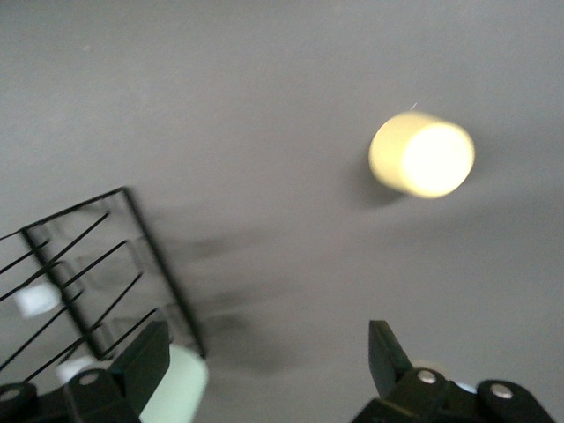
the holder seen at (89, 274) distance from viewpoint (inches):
16
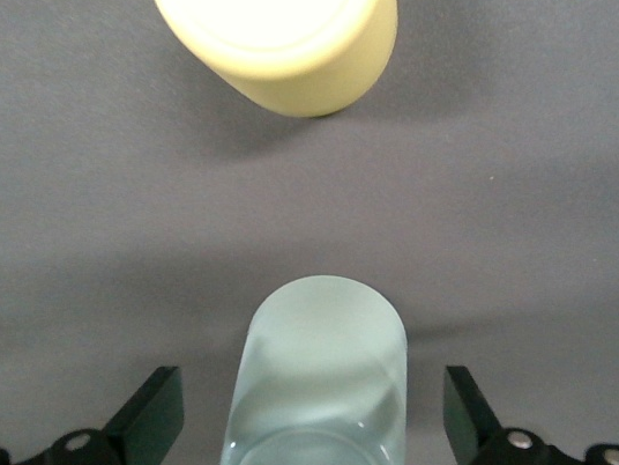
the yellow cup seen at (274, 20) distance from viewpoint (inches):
4
